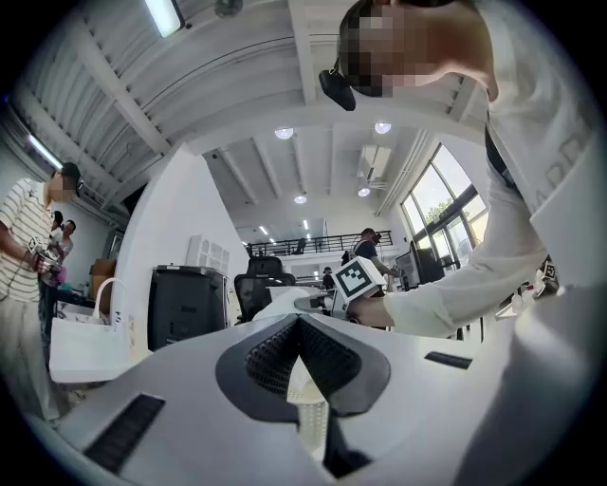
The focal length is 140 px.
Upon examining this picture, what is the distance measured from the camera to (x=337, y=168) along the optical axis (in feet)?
18.98

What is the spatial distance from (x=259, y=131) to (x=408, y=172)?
5.53 m

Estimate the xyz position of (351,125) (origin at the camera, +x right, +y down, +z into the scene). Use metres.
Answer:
(1.749, -4.025, 3.963)

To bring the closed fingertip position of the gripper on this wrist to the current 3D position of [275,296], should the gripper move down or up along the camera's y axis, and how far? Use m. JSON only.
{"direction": "down", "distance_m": 0.338}

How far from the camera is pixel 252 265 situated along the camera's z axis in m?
1.21

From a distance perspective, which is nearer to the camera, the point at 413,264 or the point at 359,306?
the point at 359,306

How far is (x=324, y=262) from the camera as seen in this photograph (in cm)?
630.4

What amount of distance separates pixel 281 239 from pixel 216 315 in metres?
6.64

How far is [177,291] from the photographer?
2.933 feet

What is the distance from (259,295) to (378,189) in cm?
744.2

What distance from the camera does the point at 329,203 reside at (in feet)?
23.61

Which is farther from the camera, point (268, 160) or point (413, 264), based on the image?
point (268, 160)

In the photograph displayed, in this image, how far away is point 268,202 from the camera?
7.49 m

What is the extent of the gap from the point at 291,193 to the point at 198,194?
5417 millimetres

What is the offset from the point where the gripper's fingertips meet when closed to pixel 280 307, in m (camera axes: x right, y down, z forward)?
(-0.057, 0.104, 0.218)

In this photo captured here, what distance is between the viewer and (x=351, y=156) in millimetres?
5175

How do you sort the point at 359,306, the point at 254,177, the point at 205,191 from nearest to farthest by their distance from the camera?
the point at 359,306 → the point at 205,191 → the point at 254,177

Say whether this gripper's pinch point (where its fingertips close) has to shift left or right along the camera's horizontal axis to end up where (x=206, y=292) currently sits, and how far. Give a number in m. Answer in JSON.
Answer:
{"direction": "left", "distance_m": 0.775}

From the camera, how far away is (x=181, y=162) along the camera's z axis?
3.923 ft

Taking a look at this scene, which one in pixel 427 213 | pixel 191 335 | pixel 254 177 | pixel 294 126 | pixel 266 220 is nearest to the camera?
pixel 191 335

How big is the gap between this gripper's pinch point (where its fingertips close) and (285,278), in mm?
1120

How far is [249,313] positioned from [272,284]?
13.72 inches

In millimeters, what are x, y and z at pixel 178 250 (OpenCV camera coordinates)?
(-2063, 133, 1987)

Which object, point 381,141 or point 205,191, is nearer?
point 205,191

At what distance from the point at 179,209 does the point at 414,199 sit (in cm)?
734.2

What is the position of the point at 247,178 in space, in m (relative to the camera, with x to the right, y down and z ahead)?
(-2.512, -2.978, 6.151)

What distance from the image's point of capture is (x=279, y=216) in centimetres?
735.7
